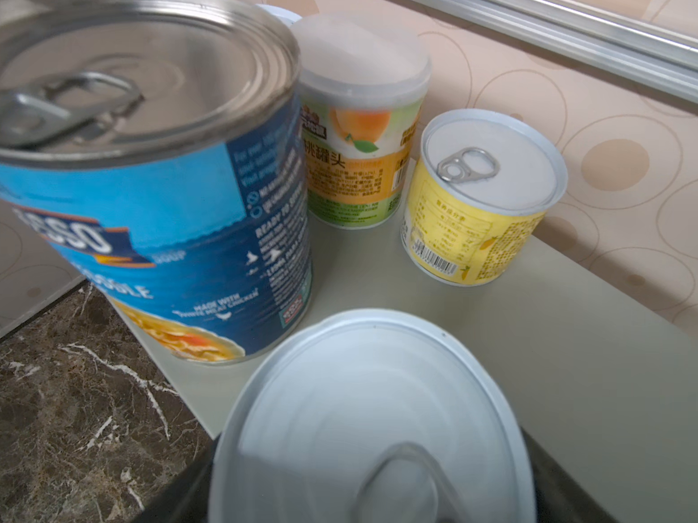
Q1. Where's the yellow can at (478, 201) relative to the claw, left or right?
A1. right

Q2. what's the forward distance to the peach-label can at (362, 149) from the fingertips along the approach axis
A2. around 9.5 centimetres

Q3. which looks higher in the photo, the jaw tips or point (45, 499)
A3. the jaw tips

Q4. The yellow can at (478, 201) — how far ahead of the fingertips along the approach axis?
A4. around 7.1 centimetres

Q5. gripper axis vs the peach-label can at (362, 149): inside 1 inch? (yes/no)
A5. no

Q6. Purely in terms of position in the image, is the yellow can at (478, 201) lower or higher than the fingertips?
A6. higher

